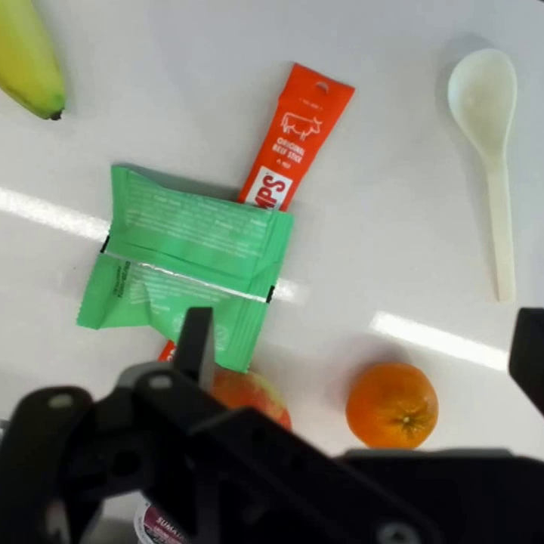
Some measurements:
What's the depth to the round clementine at [391, 403]?
1: 143 mm 2: 309 mm 3: 66 mm
=> 2
is the red stick packet at [314, 99] thinner than 12 mm across
1: No 2: Yes
=> 1
What's the distance from my viewpoint to the red stick packet at [314, 99]?
1: 516 mm 2: 290 mm
=> 2
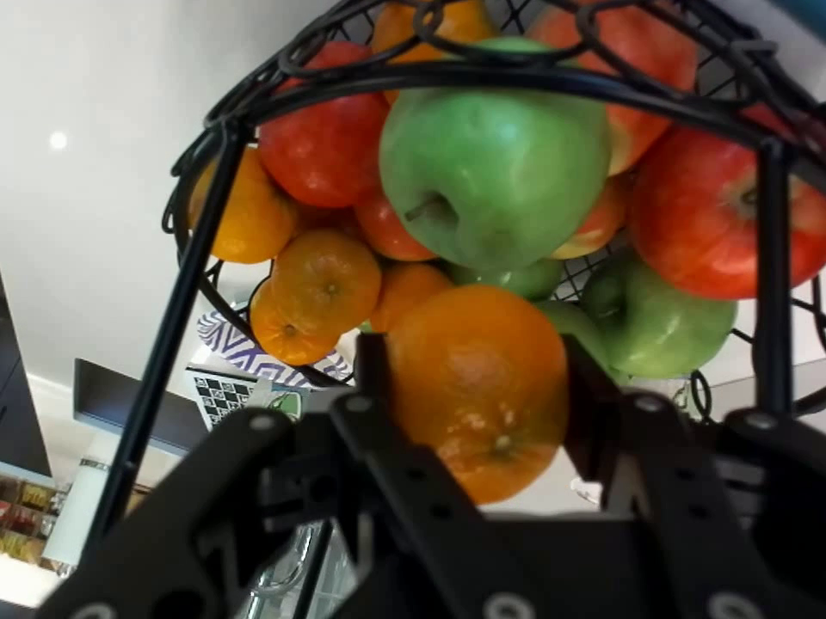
What's the depth to the round clementine at [476, 351]?
1: 45 mm 2: 82 mm 3: 147 mm
=> 3
is the apple at [491, 151] thinner than 100 mm across
1: No 2: Yes
=> 2
What's the distance from my viewpoint to the apple at [491, 151]?
1: 179 mm 2: 113 mm
=> 1
